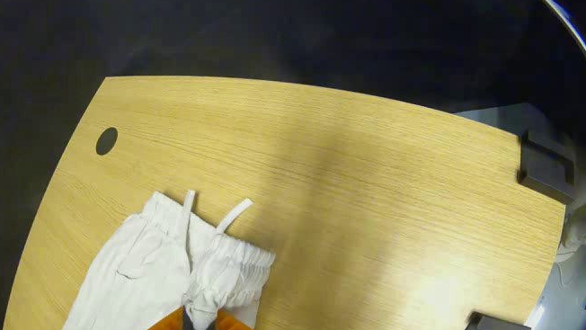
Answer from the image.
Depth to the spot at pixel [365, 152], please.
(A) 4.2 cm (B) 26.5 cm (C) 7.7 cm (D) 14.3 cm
B
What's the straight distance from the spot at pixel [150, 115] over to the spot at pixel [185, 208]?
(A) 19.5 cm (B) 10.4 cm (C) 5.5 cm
A
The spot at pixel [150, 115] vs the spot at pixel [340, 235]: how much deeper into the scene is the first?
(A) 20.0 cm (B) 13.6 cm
B
